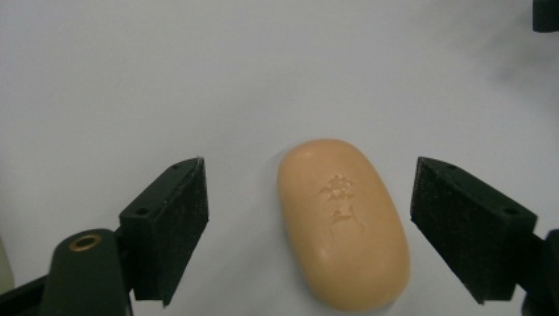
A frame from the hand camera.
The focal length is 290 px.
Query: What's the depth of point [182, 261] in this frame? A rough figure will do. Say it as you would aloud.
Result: Eight centimetres
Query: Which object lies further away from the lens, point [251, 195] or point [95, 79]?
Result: Point [95, 79]
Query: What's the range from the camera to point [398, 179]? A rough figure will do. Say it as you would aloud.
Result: Eighteen centimetres
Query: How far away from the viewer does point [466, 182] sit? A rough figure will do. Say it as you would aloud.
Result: Eight centimetres
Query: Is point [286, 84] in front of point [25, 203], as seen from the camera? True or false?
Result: False
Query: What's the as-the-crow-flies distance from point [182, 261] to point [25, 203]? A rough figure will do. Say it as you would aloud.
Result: Fifteen centimetres
